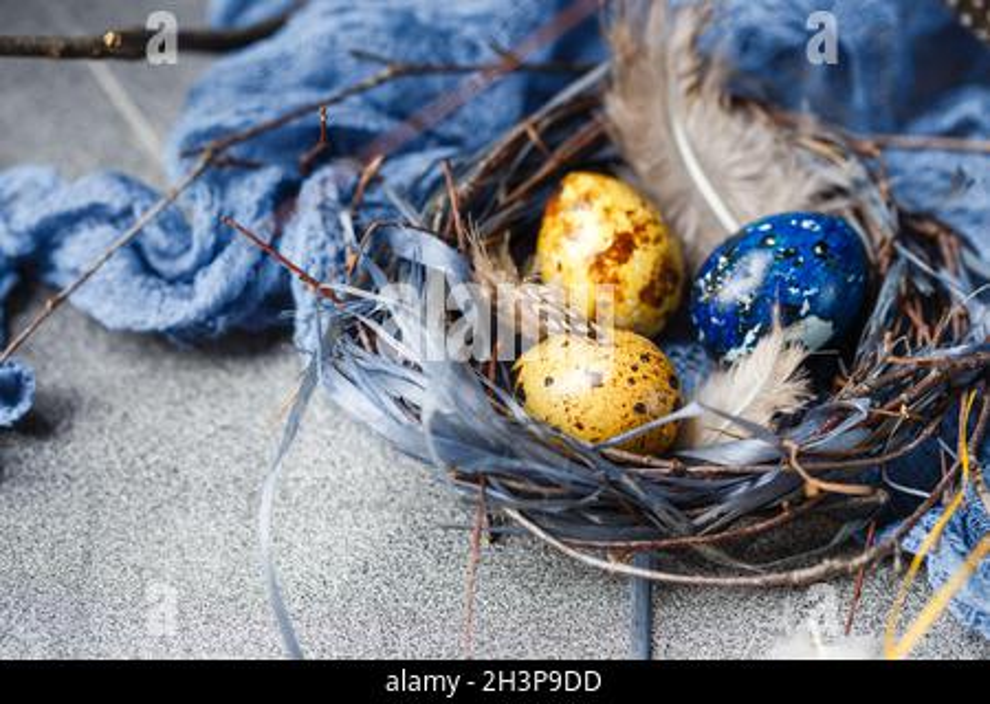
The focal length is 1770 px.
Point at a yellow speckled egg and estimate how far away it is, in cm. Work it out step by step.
Position in the image: (610, 254)
Opposite edges: (559, 188), (665, 324)
Span in the image = sqrt((665 - 559)^2 + (324 - 188)^2) = 172 px
True span: about 3.3 cm
Distance from the camera = focal length * true span / span in the image = 1770 * 3.3 / 172 = 34.0 cm
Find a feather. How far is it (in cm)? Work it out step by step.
Position in the image: (751, 390)
Opposite edges: (683, 443), (804, 348)
Span in the image = sqrt((804 - 683)^2 + (443 - 348)^2) = 154 px
True span: about 2.7 cm
Distance from the camera = focal length * true span / span in the image = 1770 * 2.7 / 154 = 31.0 cm
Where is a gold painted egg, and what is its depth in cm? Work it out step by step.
Position in the image: (601, 388)
Opposite edges: (515, 370), (678, 403)
Span in the image = sqrt((678 - 515)^2 + (403 - 370)^2) = 166 px
True span: about 2.9 cm
Distance from the camera = focal length * true span / span in the image = 1770 * 2.9 / 166 = 30.9 cm
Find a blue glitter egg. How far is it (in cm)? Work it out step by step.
Position in the image: (782, 284)
Opposite edges: (691, 315), (865, 254)
Span in the image = sqrt((865 - 691)^2 + (315 - 254)^2) = 184 px
True span: about 3.4 cm
Distance from the camera = focal length * true span / span in the image = 1770 * 3.4 / 184 = 32.7 cm
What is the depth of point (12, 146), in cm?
40.0
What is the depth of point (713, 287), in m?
0.328
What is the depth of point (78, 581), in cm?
31.0
